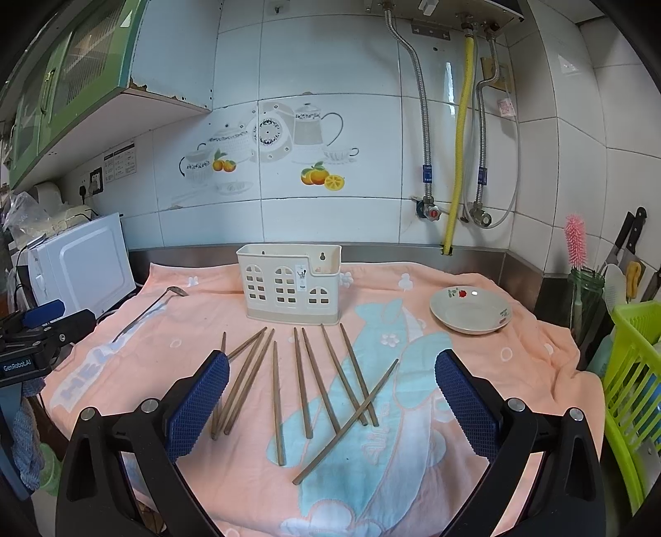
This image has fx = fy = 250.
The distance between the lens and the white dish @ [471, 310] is 0.499m.
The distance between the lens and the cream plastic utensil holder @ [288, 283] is 0.459m.
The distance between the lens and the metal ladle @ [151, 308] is 0.499m.
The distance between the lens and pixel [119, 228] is 0.525m.
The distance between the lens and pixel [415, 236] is 0.586m.
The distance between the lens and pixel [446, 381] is 0.094m.
